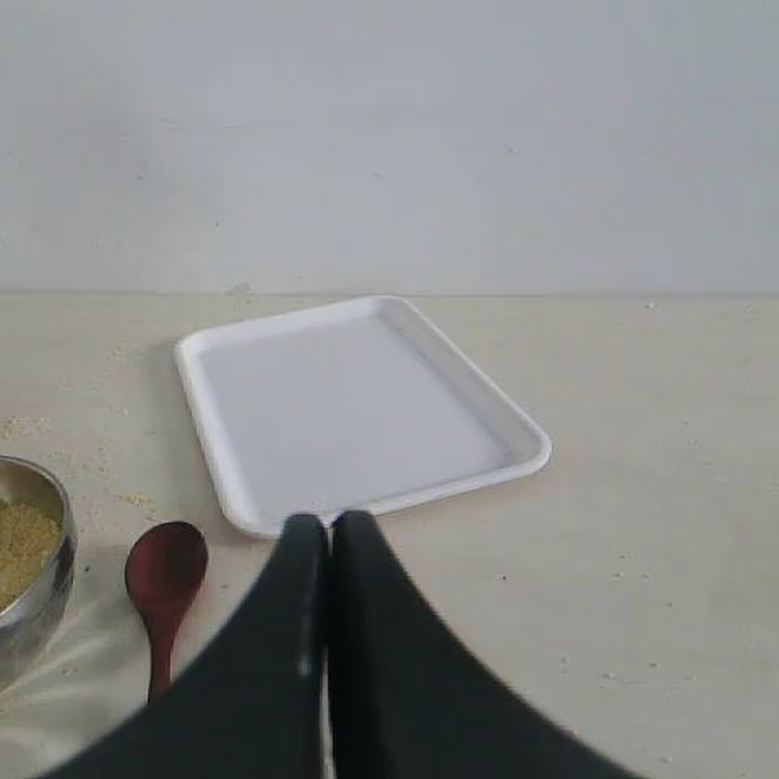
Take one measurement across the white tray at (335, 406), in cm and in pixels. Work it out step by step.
True size ≈ 19.7 cm
Edges: (201, 441), (490, 379)
Size in the image = √((490 − 201)² + (441 − 379)²) = 296 px
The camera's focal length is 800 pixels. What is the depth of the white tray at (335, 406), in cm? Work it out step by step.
Depth = focal length × true size ÷ size in the image = 800 × 19.7 ÷ 296 = 53.2 cm
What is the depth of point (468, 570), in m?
0.402
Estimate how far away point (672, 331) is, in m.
0.612
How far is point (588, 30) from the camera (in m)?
0.560
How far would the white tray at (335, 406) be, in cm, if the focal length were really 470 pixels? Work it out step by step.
Depth = focal length × true size ÷ size in the image = 470 × 19.7 ÷ 296 = 31.3 cm
